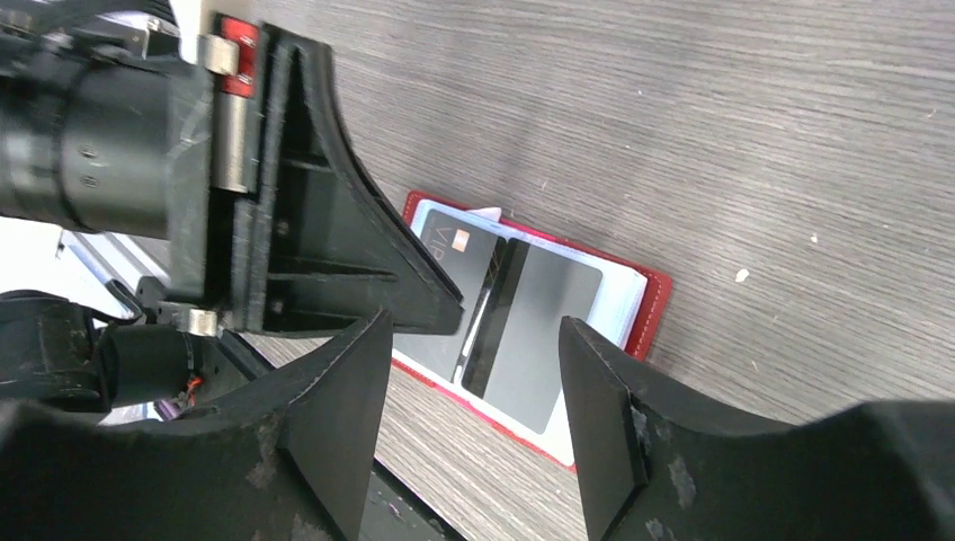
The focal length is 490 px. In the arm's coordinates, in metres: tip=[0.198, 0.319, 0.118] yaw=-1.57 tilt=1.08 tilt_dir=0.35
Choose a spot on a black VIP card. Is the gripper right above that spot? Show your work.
Black VIP card: pixel (465, 248)
Where the gripper would land: (590, 324)
Gap right in the picture ≈ -0.065 m
Gap up in the picture ≈ 0.040 m
Picture right, in the arm's axes = (cos(yaw), sin(yaw)) = (cos(-1.57), sin(-1.57)) = (0.001, -1.000)
Picture up, in the arm's axes = (-sin(yaw), cos(yaw)) = (1.000, 0.001)
Move = gap right · picture right + gap up · picture up = -0.065 · (0.001, -1.000) + 0.040 · (1.000, 0.001) = (0.040, 0.065) m
Target = tip + move = (0.198, 0.319) + (0.040, 0.065) = (0.238, 0.384) m
Length of the move = √(0.040² + 0.065²) = 0.076 m
Lined up (within 0.02 m)? 0.076 ≥ 0.02, so no
